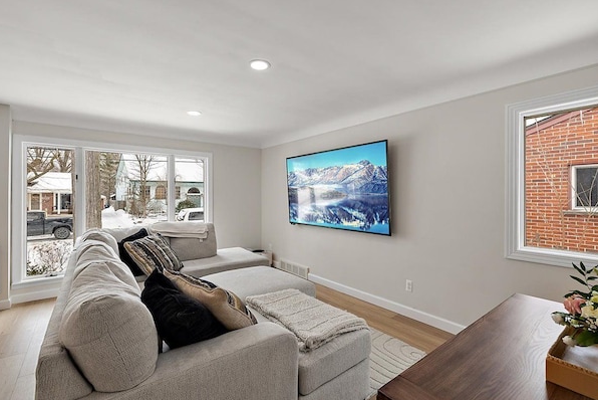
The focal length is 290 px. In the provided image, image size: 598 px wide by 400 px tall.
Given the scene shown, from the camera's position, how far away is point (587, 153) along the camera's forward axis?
7.13 ft

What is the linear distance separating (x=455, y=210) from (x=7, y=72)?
4.00 metres

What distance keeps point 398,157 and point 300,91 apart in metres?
1.28

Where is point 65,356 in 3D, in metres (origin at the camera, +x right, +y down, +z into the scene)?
(-0.78, 0.52, 0.95)

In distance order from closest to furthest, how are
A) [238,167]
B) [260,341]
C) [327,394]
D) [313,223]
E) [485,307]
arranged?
1. [260,341]
2. [327,394]
3. [485,307]
4. [313,223]
5. [238,167]

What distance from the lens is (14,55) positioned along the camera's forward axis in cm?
197

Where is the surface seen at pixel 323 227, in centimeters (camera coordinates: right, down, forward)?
(34, 39, 406)

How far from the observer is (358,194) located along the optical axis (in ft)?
11.3

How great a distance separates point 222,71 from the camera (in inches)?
90.8

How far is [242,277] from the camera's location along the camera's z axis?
270cm

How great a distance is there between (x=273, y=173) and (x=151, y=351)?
4.13 meters

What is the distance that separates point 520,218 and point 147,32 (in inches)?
119

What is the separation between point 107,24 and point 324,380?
2346 millimetres

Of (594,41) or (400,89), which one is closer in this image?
(594,41)

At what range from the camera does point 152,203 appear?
4.33 metres

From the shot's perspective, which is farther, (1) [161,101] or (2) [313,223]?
(2) [313,223]

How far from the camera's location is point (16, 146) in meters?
3.29

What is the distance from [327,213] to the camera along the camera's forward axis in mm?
3906

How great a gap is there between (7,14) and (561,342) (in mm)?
3007

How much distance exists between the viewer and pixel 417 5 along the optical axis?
153 cm

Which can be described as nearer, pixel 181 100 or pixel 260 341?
pixel 260 341

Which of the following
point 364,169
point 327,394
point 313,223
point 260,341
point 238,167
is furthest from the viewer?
point 238,167

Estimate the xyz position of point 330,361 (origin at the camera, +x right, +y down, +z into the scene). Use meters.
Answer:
(0.17, 0.87, 1.58)
